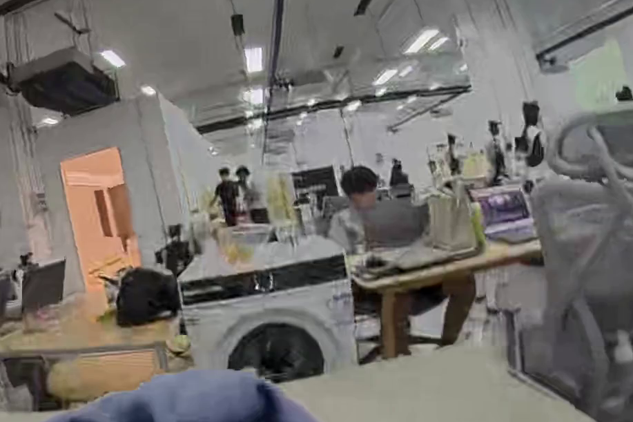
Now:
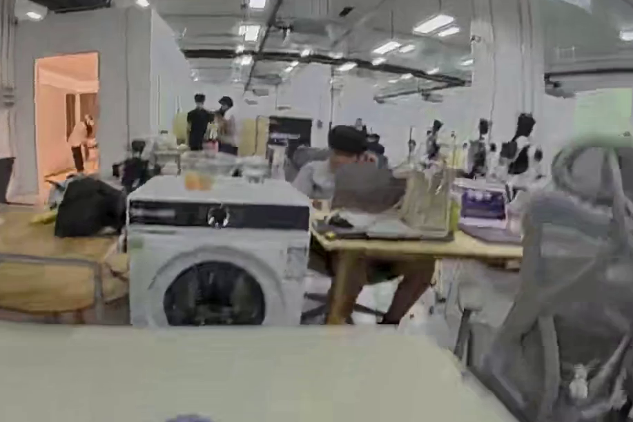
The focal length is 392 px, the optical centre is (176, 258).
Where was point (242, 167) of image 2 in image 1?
[276, 231]
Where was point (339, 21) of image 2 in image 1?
[335, 63]
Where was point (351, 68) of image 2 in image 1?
[357, 105]
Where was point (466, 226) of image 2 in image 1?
[493, 234]
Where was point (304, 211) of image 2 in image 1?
[339, 259]
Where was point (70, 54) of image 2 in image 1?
[92, 153]
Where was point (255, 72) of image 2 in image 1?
[268, 133]
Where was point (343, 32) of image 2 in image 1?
[341, 73]
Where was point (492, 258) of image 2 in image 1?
[526, 256]
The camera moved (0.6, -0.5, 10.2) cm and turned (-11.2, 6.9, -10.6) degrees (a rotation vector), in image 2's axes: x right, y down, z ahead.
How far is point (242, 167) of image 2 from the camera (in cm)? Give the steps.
Same point in image 1: (276, 231)
Lens distortion: small
Corrected for the turn = (276, 231) rotated by (11.2, -6.9, 10.6) degrees = (240, 169)
Parallax in x = 240 - 242 = -2 px, too small to triangulate
Depth by eye ≈ 132.4 cm
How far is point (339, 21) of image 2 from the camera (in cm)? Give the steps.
Same point in image 1: (335, 63)
Lens distortion: too large to triangulate
Depth by eye ≈ 649.5 cm
